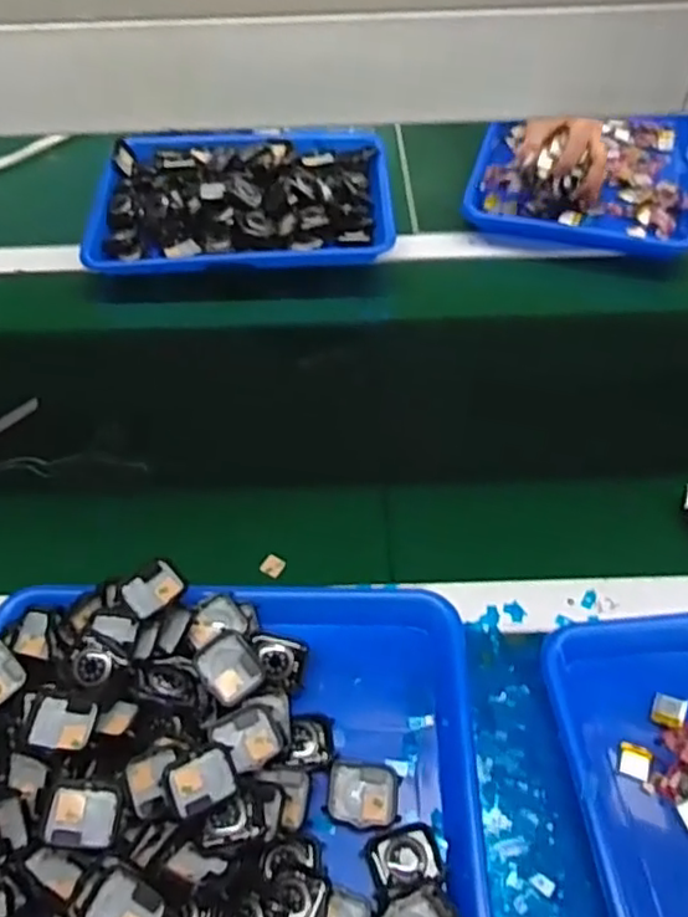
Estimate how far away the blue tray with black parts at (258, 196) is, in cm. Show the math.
Edges: (91, 208), (390, 194)
Real span ≈ 33.9 cm
Apparent span = sqrt((390 - 91)^2 + (208 - 194)^2) = 299 px
Focal length ≈ 740 px
Depth = focal length * real span / apparent span = 740 * 33.9 / 299 = 83.9 cm
